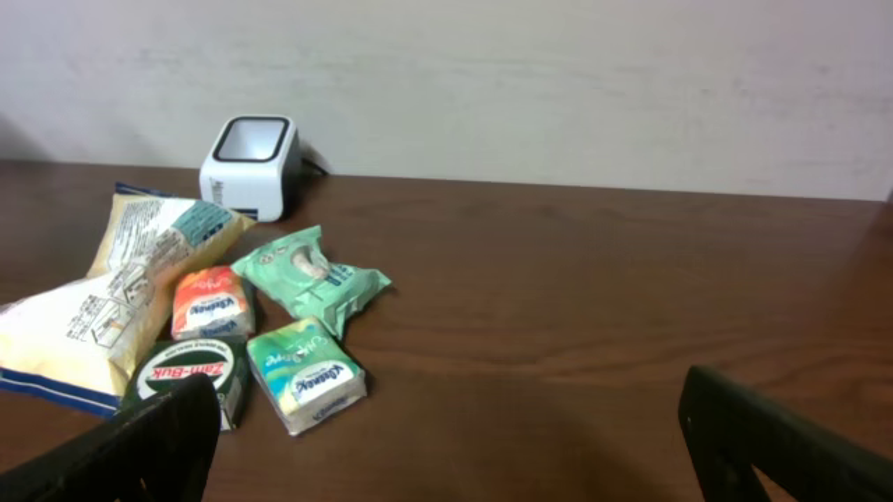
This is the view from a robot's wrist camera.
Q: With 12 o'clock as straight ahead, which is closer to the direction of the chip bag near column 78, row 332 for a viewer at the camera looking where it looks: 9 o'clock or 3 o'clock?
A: 9 o'clock
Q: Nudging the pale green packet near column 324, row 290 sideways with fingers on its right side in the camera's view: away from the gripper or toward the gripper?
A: away from the gripper
